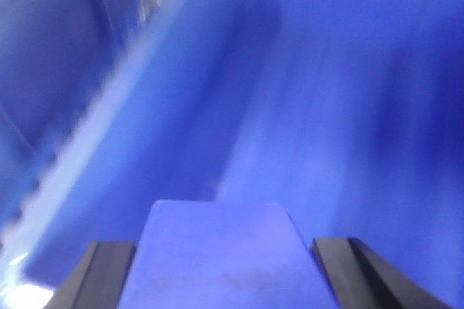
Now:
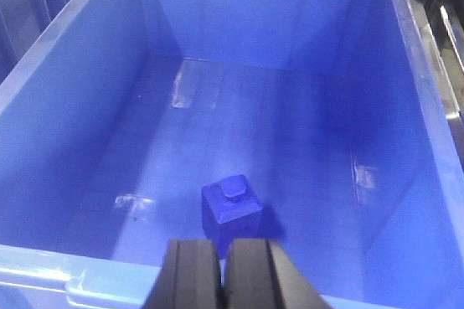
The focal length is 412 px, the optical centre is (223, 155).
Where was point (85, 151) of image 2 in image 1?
[174, 140]
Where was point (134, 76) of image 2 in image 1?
[227, 45]
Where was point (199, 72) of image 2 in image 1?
[299, 44]
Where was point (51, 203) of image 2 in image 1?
[140, 203]
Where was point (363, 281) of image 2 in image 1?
out of view
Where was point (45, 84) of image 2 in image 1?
[145, 88]
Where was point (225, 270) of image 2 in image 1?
on the gripper
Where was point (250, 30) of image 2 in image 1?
[368, 1]
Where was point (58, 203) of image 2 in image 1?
[146, 200]
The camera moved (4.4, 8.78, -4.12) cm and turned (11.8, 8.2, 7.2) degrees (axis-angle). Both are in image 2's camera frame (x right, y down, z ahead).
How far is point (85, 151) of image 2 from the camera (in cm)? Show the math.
Same point in image 1: (174, 140)
Lens distortion: small
With the camera's turn undone = (174, 140) rotated by (-11.8, -8.2, -7.2) degrees = (115, 237)
Shift in y = 237 - 151 = 86 px
Pixels from centre = 237 - 155 = 82 px
Depth = (focal length * move down - pixels from centre * move ahead) / shift = (412 * 8.78 - 82 * (-4.12)) / 86 = (3617.36 - (-337.84)) / 86 = 3955.2 / 86 = 46.0 cm
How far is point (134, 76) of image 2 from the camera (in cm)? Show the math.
Same point in image 1: (227, 45)
Lens distortion: small
With the camera's turn undone = (227, 45) rotated by (-11.8, -8.2, -7.2) degrees = (160, 136)
Shift in y = 136 - 76 = 60 px
Pixels from centre = 136 - 155 = -19 px
Depth = (focal length * move down - pixels from centre * move ahead) / shift = (412 * 8.78 - (-19) * (-4.12)) / 60 = (3617.36 - 78.28) / 60 = 3539.08 / 60 = 59.0 cm
